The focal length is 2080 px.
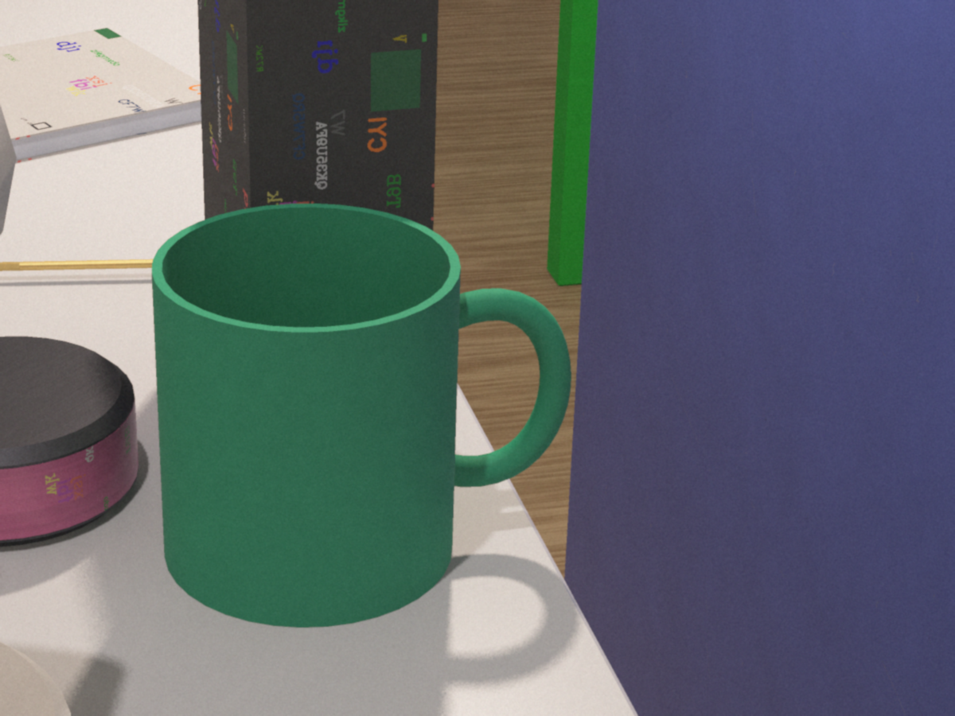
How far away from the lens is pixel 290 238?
0.65 meters

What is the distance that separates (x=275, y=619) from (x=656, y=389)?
2.618 feet

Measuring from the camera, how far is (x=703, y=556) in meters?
1.33

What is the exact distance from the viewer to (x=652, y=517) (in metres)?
1.42

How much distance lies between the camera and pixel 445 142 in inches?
111.89

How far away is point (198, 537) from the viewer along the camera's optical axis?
614 mm

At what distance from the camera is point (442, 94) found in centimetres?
301.0

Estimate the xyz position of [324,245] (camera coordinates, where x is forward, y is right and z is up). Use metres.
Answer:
(0.654, -0.048, 0.035)

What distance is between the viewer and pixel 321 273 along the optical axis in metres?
0.66

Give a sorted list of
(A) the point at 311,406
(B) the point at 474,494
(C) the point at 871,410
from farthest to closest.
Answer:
(C) the point at 871,410, (B) the point at 474,494, (A) the point at 311,406

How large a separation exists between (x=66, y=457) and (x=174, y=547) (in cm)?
4.6

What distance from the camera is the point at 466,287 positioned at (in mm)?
2430

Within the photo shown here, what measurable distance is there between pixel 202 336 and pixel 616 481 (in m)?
0.93

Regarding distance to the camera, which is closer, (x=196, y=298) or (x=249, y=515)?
(x=249, y=515)

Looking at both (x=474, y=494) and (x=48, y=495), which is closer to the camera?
(x=48, y=495)

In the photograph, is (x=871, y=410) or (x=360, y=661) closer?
(x=360, y=661)

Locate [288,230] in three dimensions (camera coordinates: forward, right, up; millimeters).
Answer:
(651, -59, 40)

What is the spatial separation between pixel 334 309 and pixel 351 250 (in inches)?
0.87

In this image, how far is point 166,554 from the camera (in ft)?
2.10

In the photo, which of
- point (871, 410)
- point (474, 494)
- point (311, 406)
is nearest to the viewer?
point (311, 406)

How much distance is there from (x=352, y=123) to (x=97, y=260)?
187 millimetres

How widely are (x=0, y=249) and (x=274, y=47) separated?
0.24 meters

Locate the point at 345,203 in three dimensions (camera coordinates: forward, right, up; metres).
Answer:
(0.686, -0.043, 0.051)
